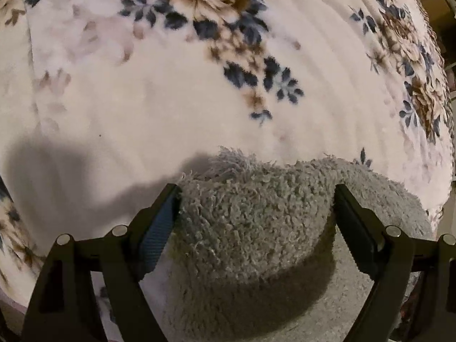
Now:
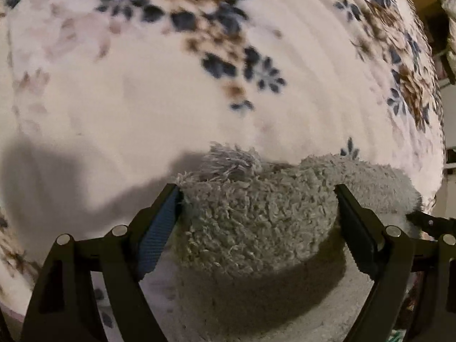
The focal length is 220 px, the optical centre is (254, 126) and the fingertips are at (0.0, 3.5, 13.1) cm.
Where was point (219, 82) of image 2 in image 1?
[240, 91]
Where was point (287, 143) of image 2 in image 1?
[303, 153]
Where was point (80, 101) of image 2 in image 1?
[101, 103]
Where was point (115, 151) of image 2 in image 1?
[134, 153]
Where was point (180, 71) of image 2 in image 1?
[202, 78]
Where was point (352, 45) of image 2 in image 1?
[367, 57]
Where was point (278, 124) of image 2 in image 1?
[296, 134]
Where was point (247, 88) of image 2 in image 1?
[267, 98]
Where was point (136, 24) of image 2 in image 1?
[159, 30]
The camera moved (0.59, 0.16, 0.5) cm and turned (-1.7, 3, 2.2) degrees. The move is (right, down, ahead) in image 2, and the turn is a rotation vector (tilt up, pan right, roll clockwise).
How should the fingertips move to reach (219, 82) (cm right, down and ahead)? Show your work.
Match in image 1: (240, 91)
Lens distortion: small
With the camera's turn undone = (240, 91) rotated by (1.7, -3, -2.2) degrees = (227, 85)
Shift in x = 227 - 219 = 8 px, too small to triangulate
Estimated depth ~ 17.2 cm
Right of the camera = (x - centre x) * depth / focal length = (219 - 254) * 17.2 / 220 = -2.7 cm
Down from the camera = (y - centre y) * depth / focal length = (82 - 126) * 17.2 / 220 = -3.4 cm
From the fingertips = (right, down, depth) - fingertips = (-2.7, -3.4, 17.2) - (0.0, 3.5, 13.1) = (-2.7, -6.9, 4.1) cm
Between the fingers? no
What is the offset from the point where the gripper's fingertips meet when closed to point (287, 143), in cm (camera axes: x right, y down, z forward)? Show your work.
Match in image 1: (303, 153)
Lens distortion: small
With the camera's turn undone = (303, 153) rotated by (1.7, -3, -2.2) degrees = (292, 145)
Shift in x = 292 - 287 = 5 px, too small to triangulate
Estimated depth ~ 19.5 cm
Right of the camera = (x - centre x) * depth / focal length = (287 - 254) * 19.5 / 220 = 2.9 cm
Down from the camera = (y - centre y) * depth / focal length = (143 - 126) * 19.5 / 220 = 1.5 cm
From the fingertips = (right, down, depth) - fingertips = (2.9, 1.5, 19.5) - (0.0, 3.5, 13.1) = (2.9, -2.0, 6.4) cm
Between the fingers? no
